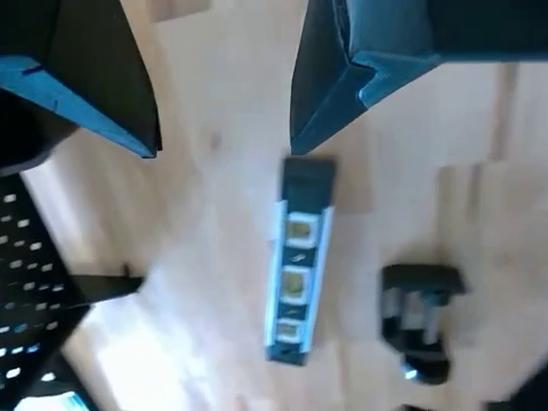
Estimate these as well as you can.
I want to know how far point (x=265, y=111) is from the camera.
26.0 cm

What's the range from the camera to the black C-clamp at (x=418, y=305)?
30.1 cm

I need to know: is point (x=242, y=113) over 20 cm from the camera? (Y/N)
Y

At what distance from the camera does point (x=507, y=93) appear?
22.8 cm

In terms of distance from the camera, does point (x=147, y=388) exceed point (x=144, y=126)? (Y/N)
Y

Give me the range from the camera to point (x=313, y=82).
7.8 cm

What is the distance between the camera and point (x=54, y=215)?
35.1 cm

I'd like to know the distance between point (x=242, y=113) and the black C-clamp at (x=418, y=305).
20.5 cm

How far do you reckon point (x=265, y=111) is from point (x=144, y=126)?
17.7 cm

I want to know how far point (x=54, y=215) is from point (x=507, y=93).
38.5 cm

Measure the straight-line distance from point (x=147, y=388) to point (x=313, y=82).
51.5 cm

